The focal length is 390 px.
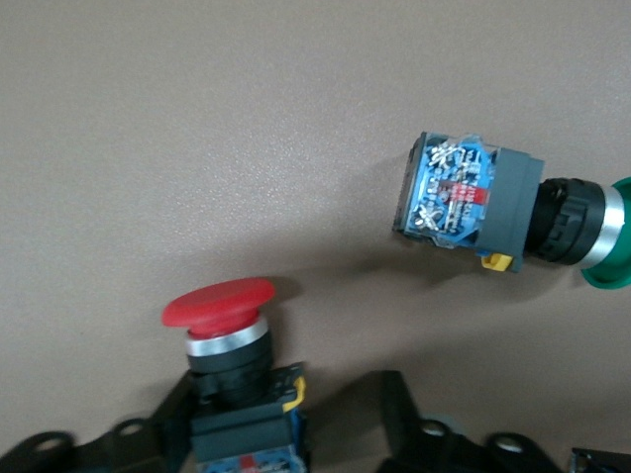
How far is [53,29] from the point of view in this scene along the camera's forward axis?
0.149m

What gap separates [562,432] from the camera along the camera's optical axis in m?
0.149

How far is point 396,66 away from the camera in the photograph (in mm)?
144

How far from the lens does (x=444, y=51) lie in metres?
0.143

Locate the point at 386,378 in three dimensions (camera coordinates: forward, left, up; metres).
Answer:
(0.145, -0.027, -0.054)

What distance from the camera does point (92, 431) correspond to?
155mm

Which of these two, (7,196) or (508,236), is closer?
(508,236)

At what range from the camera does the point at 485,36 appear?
0.142m

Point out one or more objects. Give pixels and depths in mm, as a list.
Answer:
- red-capped button [221, 309]: 126 mm

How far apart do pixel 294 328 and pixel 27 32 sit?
154 millimetres

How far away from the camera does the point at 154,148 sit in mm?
149

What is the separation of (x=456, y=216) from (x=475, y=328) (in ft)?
0.172

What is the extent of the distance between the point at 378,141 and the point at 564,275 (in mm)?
88

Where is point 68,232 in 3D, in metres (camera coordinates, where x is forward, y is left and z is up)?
(0.152, 0.098, 0.002)

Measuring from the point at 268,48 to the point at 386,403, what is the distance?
140 mm

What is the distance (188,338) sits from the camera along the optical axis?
13.0 cm

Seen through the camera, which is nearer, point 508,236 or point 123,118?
point 508,236
